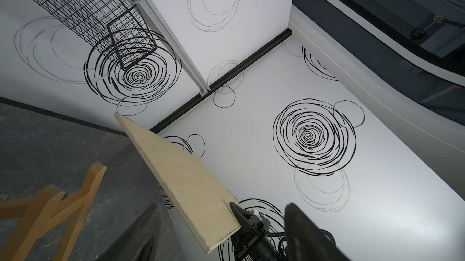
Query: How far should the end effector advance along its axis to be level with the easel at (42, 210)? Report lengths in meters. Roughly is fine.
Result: Approx. 0.04 meters
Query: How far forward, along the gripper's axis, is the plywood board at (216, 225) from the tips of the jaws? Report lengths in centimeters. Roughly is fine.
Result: Approx. 11 centimeters
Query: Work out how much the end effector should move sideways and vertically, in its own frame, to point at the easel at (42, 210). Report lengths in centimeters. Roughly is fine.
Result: 17 centimeters to the left, 6 centimeters down
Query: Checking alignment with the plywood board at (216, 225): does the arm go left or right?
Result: Left
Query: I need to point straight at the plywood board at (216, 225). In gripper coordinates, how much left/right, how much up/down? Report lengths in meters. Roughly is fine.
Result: 0.01 meters to the left, 0.20 meters down
